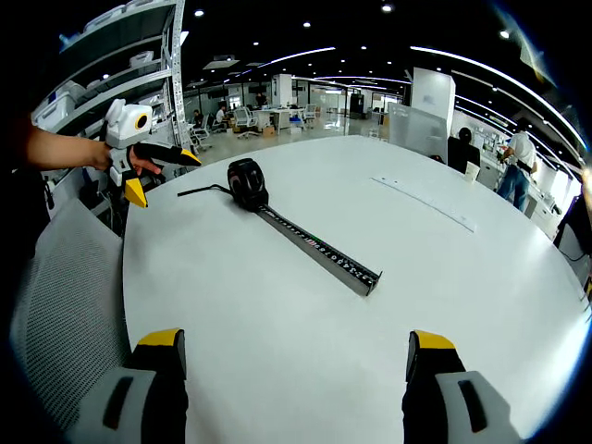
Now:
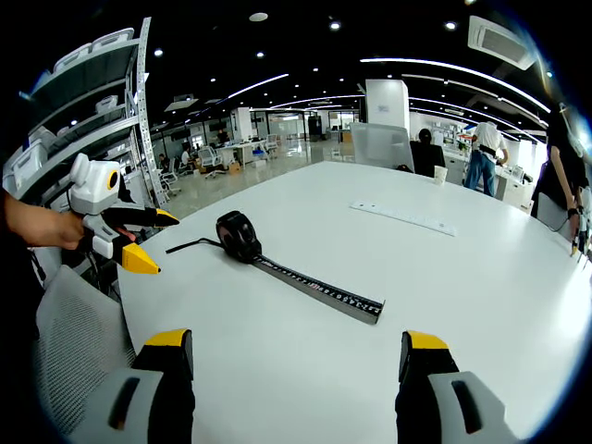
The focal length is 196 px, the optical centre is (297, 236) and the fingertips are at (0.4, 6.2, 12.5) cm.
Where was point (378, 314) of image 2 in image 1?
[372, 285]
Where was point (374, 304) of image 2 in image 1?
[370, 274]
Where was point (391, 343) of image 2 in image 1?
[380, 319]
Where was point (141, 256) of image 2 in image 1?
[135, 190]
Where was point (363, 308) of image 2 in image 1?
[357, 275]
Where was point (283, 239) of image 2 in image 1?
[297, 197]
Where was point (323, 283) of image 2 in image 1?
[320, 241]
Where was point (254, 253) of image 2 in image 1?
[260, 203]
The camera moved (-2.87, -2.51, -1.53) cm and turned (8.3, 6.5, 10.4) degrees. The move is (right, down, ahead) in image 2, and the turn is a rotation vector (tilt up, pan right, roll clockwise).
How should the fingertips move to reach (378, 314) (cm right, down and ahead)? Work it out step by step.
Same point in image 1: (372, 285)
Lens distortion: too large to triangulate
Estimated depth ≈ 21.2 cm
Right of the camera ≈ 10.0 cm
Down from the camera ≈ 9.6 cm
Offset = (right, down, depth) - fingertips = (10.0, 9.6, 21.2) - (0.4, 6.2, 12.5) = (9.6, 3.4, 8.7) cm
Between the fingers? no
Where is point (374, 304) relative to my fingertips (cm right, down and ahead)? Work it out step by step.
Same point in image 1: (370, 274)
Lens distortion: too large to triangulate
Estimated depth ≈ 22.4 cm
Right of the camera ≈ 9.8 cm
Down from the camera ≈ 8.7 cm
Offset = (right, down, depth) - fingertips = (9.8, 8.7, 22.4) - (0.4, 6.2, 12.5) = (9.4, 2.5, 9.9) cm
Between the fingers? no
